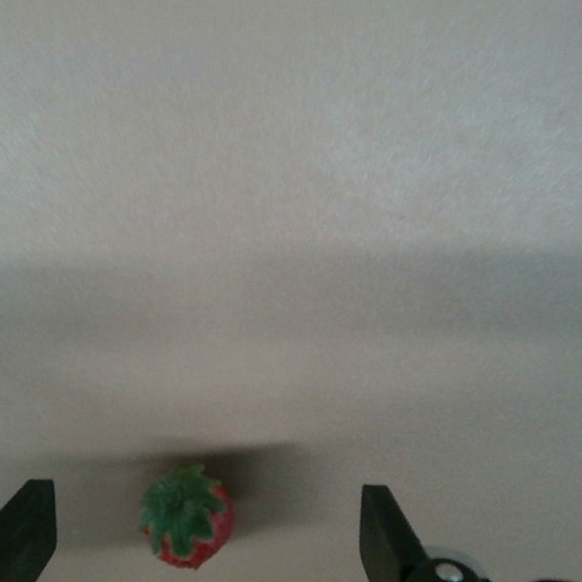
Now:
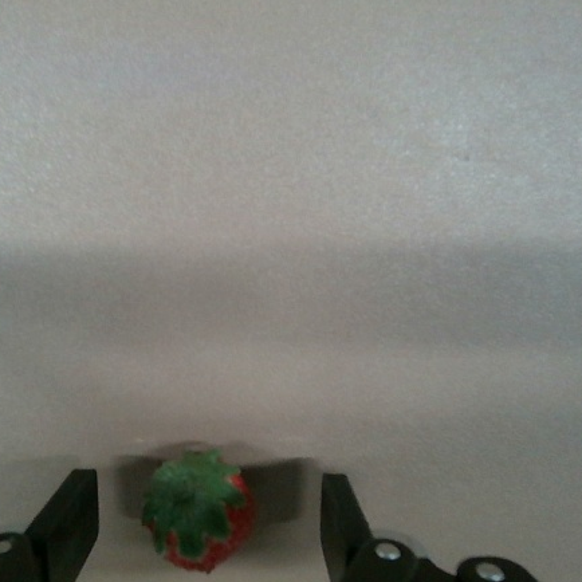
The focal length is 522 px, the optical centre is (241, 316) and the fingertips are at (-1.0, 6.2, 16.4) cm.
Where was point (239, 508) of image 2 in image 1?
[221, 513]
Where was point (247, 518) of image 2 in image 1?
[229, 519]
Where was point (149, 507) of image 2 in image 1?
[145, 515]
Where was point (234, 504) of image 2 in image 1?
[216, 511]
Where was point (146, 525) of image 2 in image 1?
[143, 530]
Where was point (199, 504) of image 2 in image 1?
[187, 512]
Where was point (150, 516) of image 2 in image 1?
[146, 523]
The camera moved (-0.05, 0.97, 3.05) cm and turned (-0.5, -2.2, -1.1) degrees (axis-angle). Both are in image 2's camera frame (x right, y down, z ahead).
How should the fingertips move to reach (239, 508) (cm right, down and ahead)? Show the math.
Same point in image 1: (221, 513)
Lens distortion: small
Without the rotation = (221, 513) rotated by (0.5, 2.2, 1.1) degrees = (237, 507)
Disparity in x = 237 − 239 = -2 px, too small to triangulate
Estimated depth ≈ 14.5 cm
Right of the camera = (x − centre x) × depth / focal length = (239 − 241) × 14.5 / 522 = -0.1 cm
Down from the camera = (y − centre y) × depth / focal length = (508 − 316) × 14.5 / 522 = 5.3 cm
From the fingertips = (right, down, depth) − fingertips = (-0.1, 5.3, 14.5) − (-1.0, 6.2, 16.4) = (0.9, -0.9, -1.9) cm
Is that point where the fingertips would close? maybe
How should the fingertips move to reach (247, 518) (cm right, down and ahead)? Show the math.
Same point in image 1: (229, 519)
Lens distortion: small
Without the rotation = (229, 519) rotated by (0.5, 2.2, 1.1) degrees = (245, 514)
Disparity in y = 514 − 518 = -4 px, too small to triangulate
Estimated depth ≈ 14.8 cm
Right of the camera = (x − centre x) × depth / focal length = (247 − 241) × 14.8 / 522 = 0.2 cm
Down from the camera = (y − centre y) × depth / focal length = (518 − 316) × 14.8 / 522 = 5.7 cm
From the fingertips = (right, down, depth) − fingertips = (0.2, 5.7, 14.8) − (-1.0, 6.2, 16.4) = (1.2, -0.5, -1.6) cm
Is that point where the fingertips would close? yes
